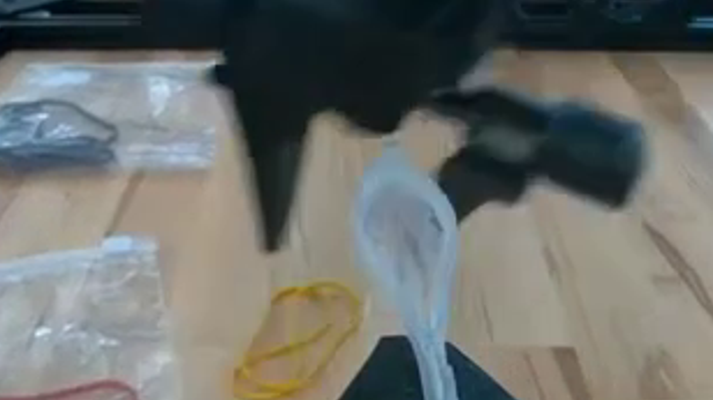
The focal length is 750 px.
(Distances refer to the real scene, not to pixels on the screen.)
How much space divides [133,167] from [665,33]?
41.1 cm

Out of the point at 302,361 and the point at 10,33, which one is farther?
the point at 10,33

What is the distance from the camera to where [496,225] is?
39.1 cm

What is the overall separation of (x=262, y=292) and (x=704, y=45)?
0.426 metres

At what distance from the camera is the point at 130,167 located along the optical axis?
440mm

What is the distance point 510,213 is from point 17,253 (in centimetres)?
25.4

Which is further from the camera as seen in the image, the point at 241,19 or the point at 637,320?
the point at 637,320

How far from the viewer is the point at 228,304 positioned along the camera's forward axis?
33.9cm

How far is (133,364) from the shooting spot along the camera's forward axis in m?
0.307

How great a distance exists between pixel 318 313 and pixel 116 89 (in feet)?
0.898

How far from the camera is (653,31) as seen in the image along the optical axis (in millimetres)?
587

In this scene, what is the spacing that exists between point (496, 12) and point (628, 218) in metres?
0.212

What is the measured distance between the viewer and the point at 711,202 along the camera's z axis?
411mm

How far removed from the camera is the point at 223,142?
46.4 cm

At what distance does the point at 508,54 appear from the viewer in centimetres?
58.0

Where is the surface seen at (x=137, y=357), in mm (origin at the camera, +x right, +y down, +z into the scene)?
(-92, 66, 310)

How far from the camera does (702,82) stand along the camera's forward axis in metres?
0.542

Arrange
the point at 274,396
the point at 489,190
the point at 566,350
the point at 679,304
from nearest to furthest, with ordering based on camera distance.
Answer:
the point at 489,190 < the point at 274,396 < the point at 566,350 < the point at 679,304

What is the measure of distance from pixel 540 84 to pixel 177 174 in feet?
0.866

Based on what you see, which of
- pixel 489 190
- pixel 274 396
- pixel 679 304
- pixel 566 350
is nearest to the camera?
pixel 489 190

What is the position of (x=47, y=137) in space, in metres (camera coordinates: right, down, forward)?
(-0.190, -0.038, 0.461)

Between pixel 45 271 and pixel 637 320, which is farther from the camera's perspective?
pixel 45 271

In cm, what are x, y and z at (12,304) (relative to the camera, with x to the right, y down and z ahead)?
(-15.7, 4.8, 33.8)
